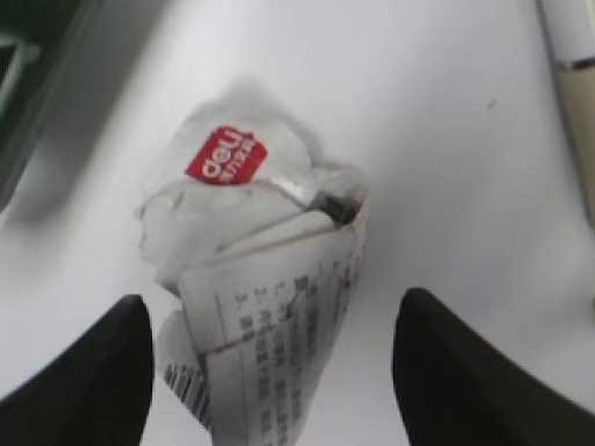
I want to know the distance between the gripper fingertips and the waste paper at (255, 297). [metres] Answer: Distance is 0.016 m.
